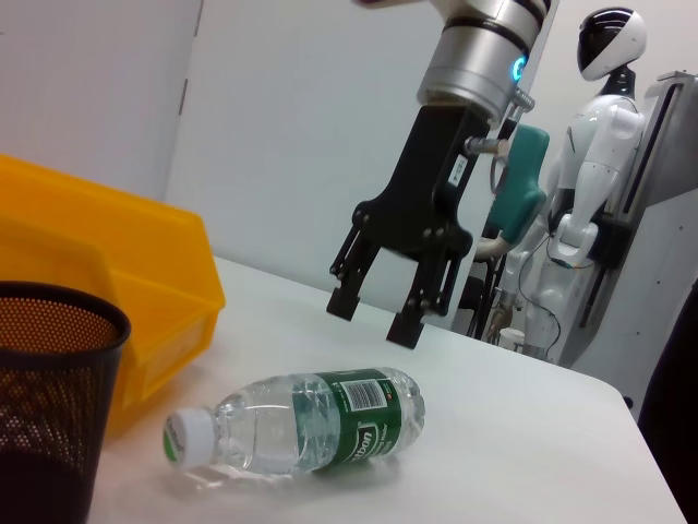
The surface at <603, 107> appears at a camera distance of 1.79 metres.
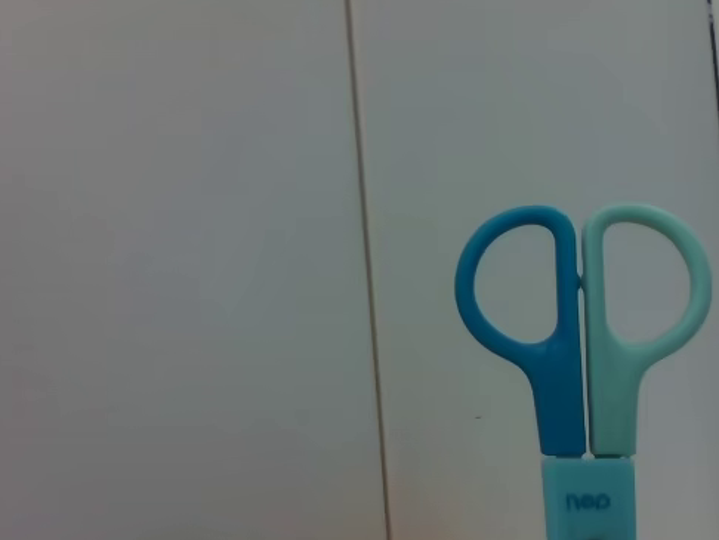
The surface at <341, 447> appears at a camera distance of 0.46 metres.
